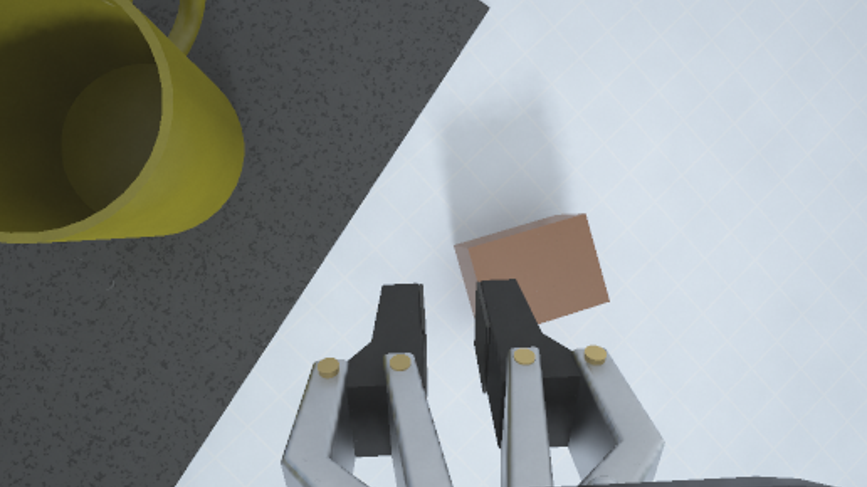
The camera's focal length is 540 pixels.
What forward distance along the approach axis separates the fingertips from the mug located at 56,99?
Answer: Around 12.1 cm forward.
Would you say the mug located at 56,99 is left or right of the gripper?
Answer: Left.
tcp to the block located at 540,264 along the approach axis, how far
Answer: About 8.2 cm along the axis.
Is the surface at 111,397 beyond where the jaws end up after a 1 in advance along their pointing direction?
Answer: yes
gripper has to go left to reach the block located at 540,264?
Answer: no
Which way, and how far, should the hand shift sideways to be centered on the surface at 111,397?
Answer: Roughly 15.0 cm to the left for the surface at 111,397.
